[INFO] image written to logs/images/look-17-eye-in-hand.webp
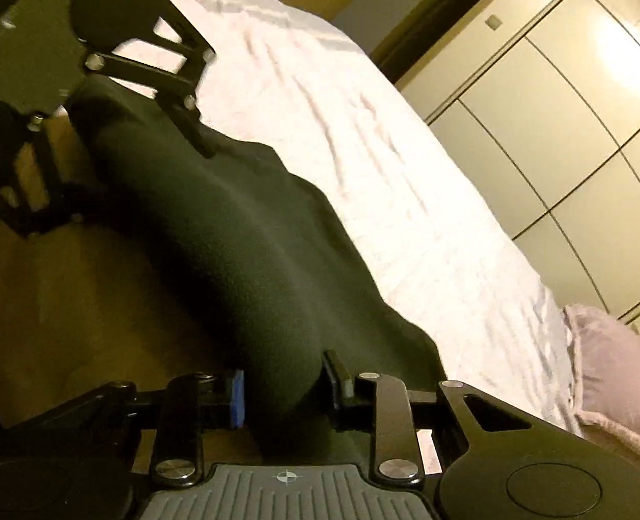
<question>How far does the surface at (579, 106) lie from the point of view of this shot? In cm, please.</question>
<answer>171 centimetres from the camera.</answer>
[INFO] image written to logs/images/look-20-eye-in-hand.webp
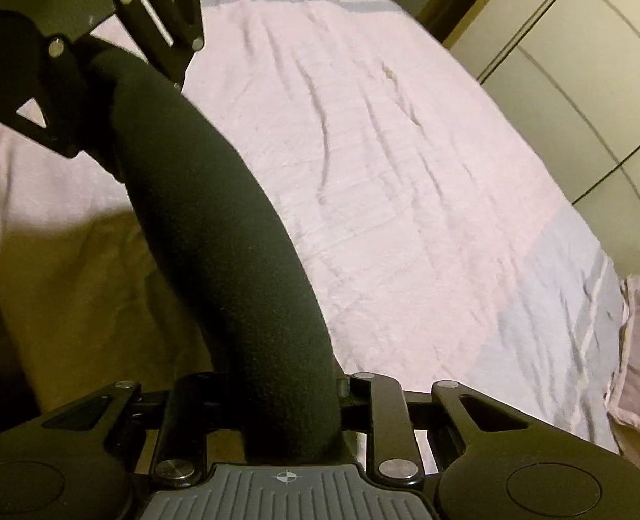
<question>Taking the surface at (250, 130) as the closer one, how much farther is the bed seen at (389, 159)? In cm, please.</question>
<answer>About 14 centimetres.</answer>
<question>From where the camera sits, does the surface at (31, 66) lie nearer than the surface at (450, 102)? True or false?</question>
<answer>True</answer>
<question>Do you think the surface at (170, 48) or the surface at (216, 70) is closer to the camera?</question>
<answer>Should be the surface at (170, 48).</answer>
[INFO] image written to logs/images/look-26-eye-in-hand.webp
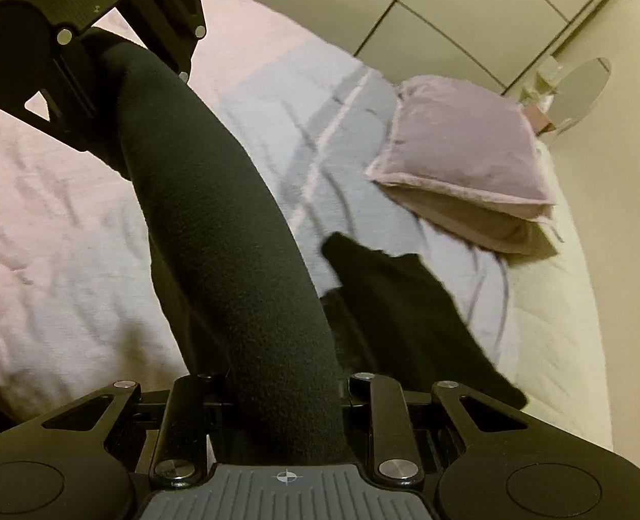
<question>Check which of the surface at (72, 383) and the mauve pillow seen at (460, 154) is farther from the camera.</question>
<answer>It's the mauve pillow seen at (460, 154).</answer>
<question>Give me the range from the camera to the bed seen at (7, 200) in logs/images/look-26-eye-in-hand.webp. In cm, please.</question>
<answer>The bed seen at (7, 200) in logs/images/look-26-eye-in-hand.webp sits about 44 centimetres away.</answer>
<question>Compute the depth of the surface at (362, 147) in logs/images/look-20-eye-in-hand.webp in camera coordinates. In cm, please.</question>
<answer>I'd estimate 62 centimetres.</answer>
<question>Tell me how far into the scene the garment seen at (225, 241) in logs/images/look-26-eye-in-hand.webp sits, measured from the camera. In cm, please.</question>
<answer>It's 10 centimetres away.</answer>
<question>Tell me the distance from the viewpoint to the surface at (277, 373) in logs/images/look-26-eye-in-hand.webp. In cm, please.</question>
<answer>It's roughly 9 centimetres from the lens.</answer>
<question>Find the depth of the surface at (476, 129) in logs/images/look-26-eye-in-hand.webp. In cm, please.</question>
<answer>95 centimetres from the camera.</answer>
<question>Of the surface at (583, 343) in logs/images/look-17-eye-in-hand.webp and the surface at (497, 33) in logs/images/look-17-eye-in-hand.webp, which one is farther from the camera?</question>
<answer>The surface at (497, 33) in logs/images/look-17-eye-in-hand.webp is the farther one.</answer>
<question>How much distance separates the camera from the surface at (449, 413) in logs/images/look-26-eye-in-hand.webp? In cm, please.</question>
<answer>The camera is 8 centimetres from the surface at (449, 413) in logs/images/look-26-eye-in-hand.webp.</answer>
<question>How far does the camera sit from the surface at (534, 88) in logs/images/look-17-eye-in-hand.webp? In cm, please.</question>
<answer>About 183 centimetres from the camera.</answer>
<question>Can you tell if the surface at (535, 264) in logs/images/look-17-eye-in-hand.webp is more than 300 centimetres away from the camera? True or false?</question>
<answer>False</answer>
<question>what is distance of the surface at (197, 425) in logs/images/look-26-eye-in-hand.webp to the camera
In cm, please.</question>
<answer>7 centimetres, roughly.</answer>
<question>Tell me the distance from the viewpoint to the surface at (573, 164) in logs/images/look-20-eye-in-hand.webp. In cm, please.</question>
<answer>Looks like 173 centimetres.</answer>
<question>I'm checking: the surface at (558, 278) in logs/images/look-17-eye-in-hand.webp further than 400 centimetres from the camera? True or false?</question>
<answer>False</answer>
